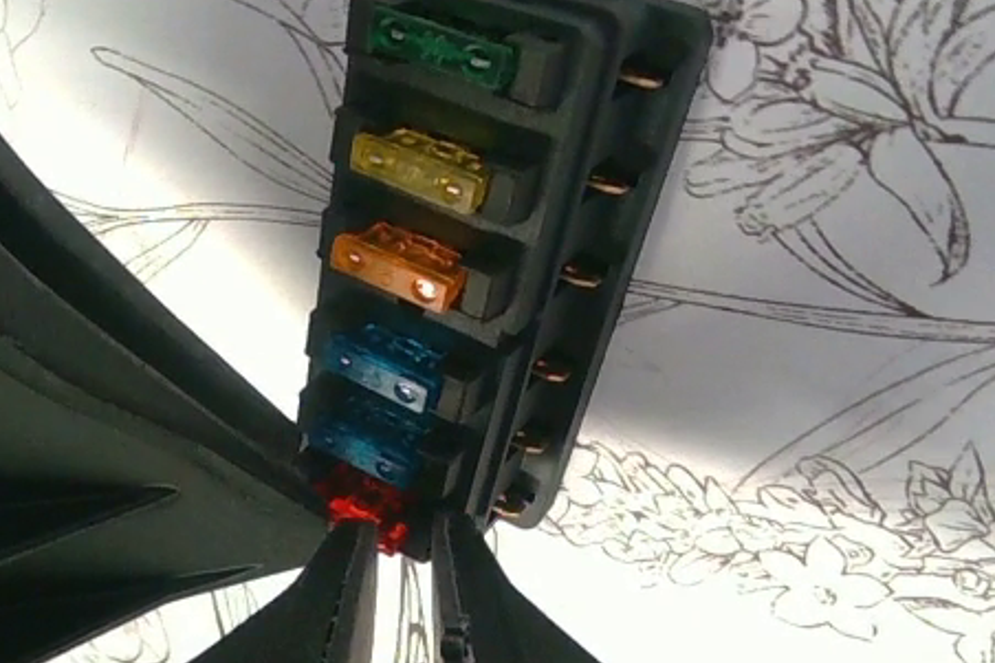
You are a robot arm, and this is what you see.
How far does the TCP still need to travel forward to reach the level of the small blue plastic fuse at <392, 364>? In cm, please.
1.0 cm

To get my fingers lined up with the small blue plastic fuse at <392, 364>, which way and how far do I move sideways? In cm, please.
right by 0.3 cm

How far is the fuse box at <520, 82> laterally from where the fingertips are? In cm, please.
right by 1.9 cm

